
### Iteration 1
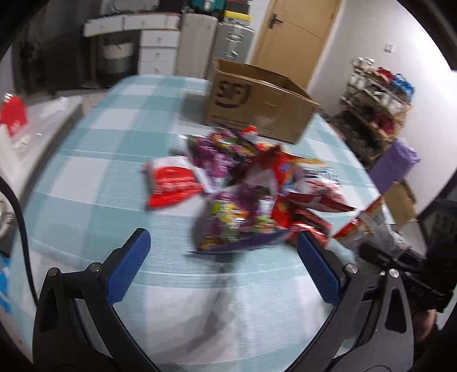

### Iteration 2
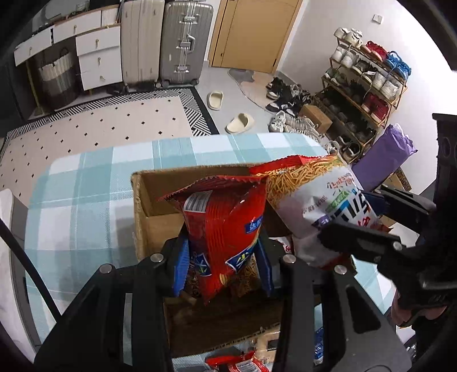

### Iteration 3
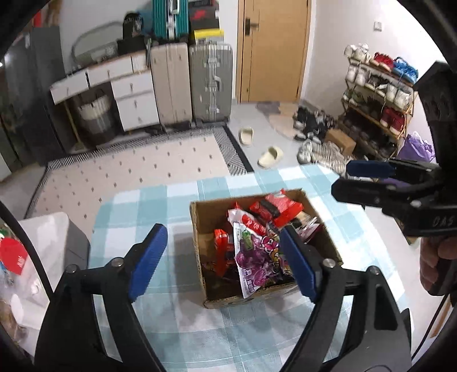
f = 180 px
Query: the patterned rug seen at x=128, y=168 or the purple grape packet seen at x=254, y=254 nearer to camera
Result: the purple grape packet
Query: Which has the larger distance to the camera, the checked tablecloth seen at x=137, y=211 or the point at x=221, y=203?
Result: the checked tablecloth seen at x=137, y=211
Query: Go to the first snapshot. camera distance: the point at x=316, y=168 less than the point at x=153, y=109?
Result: yes
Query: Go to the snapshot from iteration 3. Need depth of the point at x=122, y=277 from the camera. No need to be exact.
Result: 6 cm
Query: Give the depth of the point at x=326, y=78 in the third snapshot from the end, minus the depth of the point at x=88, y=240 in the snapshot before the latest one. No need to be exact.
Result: 190 cm
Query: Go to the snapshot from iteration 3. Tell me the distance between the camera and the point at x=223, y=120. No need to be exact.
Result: 191 cm
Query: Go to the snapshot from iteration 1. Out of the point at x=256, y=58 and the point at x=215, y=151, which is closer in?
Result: the point at x=215, y=151
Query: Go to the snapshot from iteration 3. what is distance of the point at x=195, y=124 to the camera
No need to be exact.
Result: 184 cm
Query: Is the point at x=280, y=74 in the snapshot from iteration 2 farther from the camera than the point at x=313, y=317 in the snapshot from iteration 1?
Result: yes
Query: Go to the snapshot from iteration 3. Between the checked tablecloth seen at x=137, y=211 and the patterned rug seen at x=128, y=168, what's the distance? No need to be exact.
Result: 114 cm
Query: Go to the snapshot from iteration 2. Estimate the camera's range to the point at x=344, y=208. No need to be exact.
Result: 11 cm
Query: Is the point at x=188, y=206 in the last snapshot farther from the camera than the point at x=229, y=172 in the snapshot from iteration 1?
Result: yes
